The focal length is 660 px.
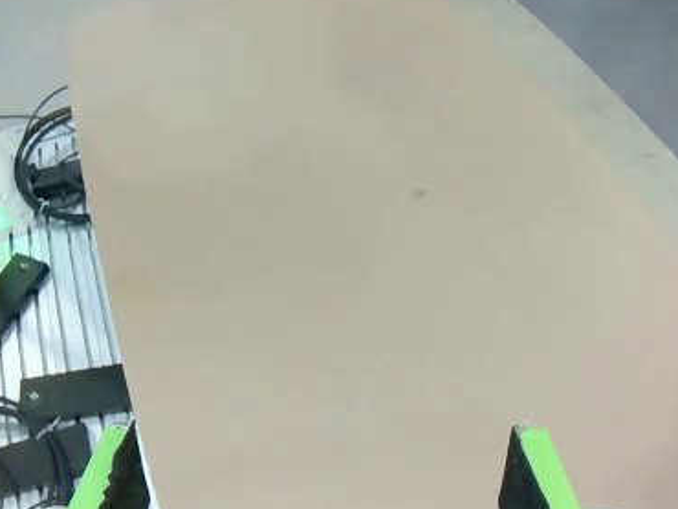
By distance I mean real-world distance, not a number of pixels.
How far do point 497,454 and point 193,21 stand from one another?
773 mm

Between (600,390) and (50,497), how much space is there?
586 mm

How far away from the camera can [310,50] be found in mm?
911

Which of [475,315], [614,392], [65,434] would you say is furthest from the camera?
[65,434]

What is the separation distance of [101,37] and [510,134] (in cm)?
63.5

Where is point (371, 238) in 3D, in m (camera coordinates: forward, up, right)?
(0.700, 0.016, 0.034)

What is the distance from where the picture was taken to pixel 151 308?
650 millimetres

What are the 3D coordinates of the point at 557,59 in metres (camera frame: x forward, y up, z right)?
(2.320, 0.722, 0.825)

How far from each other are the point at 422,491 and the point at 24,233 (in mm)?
690

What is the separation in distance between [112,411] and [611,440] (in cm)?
54.1

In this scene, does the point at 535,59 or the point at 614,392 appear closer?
the point at 614,392

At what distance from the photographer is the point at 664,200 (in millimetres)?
1890

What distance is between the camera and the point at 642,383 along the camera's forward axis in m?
0.587

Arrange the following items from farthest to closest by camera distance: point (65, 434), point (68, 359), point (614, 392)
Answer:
1. point (68, 359)
2. point (65, 434)
3. point (614, 392)

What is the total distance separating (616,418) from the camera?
0.567m

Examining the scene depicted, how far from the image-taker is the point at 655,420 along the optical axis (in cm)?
56.3

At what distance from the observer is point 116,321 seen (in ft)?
2.101

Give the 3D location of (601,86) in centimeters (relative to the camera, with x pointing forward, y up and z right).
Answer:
(222.9, 60.0, 95.8)

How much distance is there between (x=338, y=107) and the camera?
83.0 centimetres

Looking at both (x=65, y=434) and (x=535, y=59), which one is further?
(x=535, y=59)

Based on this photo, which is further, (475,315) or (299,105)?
(299,105)

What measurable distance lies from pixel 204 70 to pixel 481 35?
1.327ft

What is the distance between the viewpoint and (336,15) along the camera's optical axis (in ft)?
3.175
